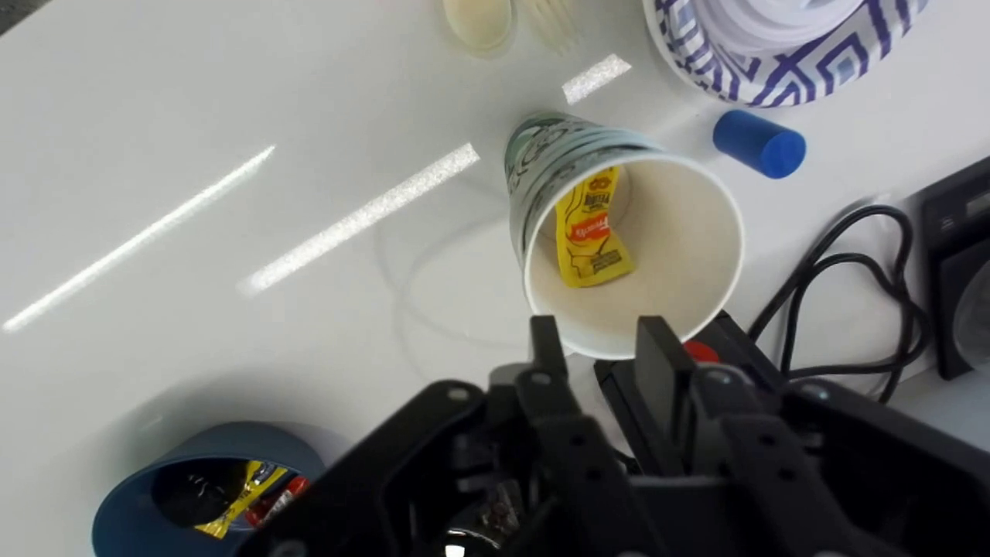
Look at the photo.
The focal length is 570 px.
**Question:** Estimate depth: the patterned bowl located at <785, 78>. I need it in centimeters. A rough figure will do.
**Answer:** Its depth is about 31 centimeters.

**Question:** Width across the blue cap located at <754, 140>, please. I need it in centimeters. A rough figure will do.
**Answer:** 3 centimeters, roughly.

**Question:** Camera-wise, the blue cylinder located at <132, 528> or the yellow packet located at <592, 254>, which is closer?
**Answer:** Going with the yellow packet.

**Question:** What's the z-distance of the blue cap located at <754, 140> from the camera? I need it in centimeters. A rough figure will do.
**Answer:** I'd say 34 centimeters.

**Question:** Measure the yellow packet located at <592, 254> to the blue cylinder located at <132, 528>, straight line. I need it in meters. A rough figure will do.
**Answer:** Looks like 0.39 meters.

